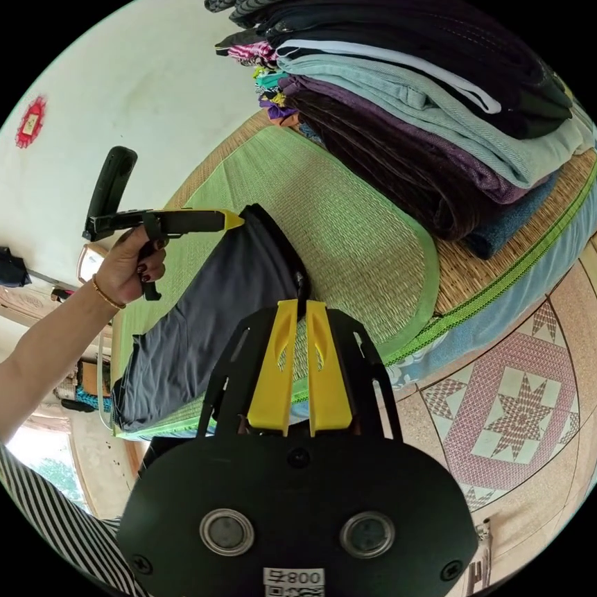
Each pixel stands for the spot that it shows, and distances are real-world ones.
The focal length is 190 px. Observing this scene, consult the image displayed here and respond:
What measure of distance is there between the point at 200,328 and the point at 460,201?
34.8 centimetres

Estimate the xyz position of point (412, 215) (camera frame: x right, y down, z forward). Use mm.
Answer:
(105, -78, 153)

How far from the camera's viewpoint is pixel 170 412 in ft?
0.95

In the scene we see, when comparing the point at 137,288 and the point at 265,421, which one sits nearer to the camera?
the point at 265,421

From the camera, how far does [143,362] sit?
40.4 centimetres

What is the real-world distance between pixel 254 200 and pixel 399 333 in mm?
323

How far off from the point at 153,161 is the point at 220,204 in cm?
58.3

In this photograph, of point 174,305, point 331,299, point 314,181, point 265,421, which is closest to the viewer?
point 265,421

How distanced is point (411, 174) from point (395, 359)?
0.16 meters

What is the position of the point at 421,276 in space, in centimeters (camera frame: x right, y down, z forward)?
(11.2, -2.1, 15.6)

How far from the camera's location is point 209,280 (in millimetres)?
295

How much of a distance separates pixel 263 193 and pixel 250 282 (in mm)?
183

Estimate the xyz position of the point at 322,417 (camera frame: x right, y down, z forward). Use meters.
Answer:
(0.008, 0.041, 0.059)

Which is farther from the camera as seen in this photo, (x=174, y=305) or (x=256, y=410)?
(x=174, y=305)

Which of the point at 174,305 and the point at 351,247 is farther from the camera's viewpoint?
the point at 174,305

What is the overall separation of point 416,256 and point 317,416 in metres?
0.17

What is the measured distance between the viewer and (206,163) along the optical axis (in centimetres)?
61.2

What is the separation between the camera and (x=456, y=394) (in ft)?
1.45

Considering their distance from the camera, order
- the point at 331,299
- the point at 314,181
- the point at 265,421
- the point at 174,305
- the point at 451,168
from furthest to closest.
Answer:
the point at 174,305 > the point at 314,181 > the point at 331,299 > the point at 451,168 > the point at 265,421

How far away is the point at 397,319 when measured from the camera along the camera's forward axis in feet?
0.52

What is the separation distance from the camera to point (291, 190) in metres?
0.29

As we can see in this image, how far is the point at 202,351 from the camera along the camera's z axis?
270 mm

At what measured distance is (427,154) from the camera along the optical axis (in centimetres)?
10.8
